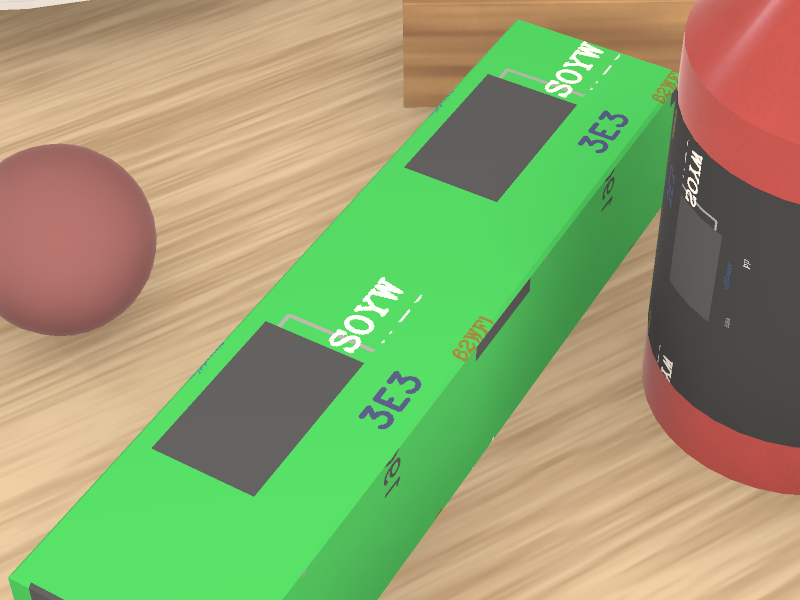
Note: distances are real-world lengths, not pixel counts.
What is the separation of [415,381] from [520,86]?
0.095 meters

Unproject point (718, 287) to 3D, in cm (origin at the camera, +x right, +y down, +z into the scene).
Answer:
(6.1, -0.2, 33.9)

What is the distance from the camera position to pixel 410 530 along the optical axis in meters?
0.350

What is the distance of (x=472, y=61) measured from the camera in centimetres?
44.9

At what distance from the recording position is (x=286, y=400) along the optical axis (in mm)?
335

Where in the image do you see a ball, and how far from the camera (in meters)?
[71,239], 0.373 meters

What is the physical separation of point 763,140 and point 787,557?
0.093 metres

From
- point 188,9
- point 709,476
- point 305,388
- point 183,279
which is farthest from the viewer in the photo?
point 188,9

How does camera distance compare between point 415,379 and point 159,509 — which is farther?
point 415,379

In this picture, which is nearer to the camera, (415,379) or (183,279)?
(415,379)

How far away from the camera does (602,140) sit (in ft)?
1.278

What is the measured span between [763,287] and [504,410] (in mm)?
70

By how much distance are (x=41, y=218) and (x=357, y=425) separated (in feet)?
0.293

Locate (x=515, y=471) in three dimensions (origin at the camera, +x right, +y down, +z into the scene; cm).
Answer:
(2.4, 3.6, 37.2)

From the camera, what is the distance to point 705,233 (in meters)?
0.335

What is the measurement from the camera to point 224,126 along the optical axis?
455 mm

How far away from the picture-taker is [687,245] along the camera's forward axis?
0.343 meters

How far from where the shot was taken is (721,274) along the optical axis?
1.104 ft
